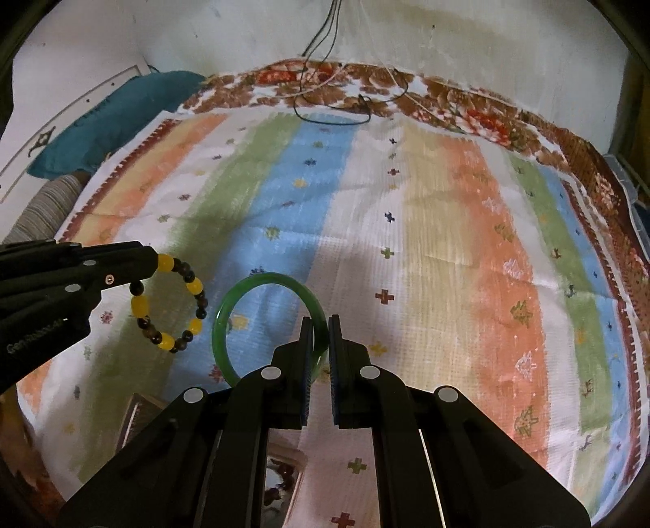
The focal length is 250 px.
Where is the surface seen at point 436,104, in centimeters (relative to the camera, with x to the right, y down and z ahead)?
(31.8, -45.6, 54.8)

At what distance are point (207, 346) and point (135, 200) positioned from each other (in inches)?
13.52

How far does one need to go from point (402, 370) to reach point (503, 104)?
0.900 metres

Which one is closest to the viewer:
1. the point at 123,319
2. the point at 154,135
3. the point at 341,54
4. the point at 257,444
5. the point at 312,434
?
the point at 257,444

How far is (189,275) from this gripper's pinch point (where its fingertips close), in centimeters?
9.9

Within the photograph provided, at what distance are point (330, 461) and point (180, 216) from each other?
0.369 meters

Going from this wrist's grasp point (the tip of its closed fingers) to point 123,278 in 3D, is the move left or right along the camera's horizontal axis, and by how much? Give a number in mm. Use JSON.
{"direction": "left", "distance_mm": 102}

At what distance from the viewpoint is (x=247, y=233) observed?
30.6cm

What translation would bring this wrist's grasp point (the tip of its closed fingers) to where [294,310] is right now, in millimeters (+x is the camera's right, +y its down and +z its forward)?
(-31, 9, 120)

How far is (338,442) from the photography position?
175 millimetres

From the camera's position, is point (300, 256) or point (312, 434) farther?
point (300, 256)

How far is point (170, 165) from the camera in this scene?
16.55 inches

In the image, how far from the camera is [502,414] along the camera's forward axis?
0.573 feet

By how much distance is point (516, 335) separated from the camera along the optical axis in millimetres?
223

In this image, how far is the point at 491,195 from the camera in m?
0.365

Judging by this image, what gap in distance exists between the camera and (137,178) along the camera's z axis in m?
0.407

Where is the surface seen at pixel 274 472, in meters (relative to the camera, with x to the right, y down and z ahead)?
(-0.041, 0.173, 0.153)

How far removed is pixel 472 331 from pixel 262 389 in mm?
243

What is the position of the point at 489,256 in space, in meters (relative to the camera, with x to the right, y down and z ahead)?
(0.222, -0.012, 0.284)

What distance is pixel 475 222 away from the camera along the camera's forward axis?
321 mm

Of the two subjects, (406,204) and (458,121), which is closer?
(406,204)

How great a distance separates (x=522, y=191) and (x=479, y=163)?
0.113 meters

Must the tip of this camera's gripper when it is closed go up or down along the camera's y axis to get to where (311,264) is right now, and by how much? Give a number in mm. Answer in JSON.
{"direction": "up", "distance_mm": 38}

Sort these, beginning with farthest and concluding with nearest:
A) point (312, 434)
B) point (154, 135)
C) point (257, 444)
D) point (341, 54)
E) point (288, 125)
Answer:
1. point (341, 54)
2. point (154, 135)
3. point (288, 125)
4. point (312, 434)
5. point (257, 444)

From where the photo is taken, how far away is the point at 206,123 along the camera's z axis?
525 mm

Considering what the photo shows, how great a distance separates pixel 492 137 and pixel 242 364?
0.748 metres
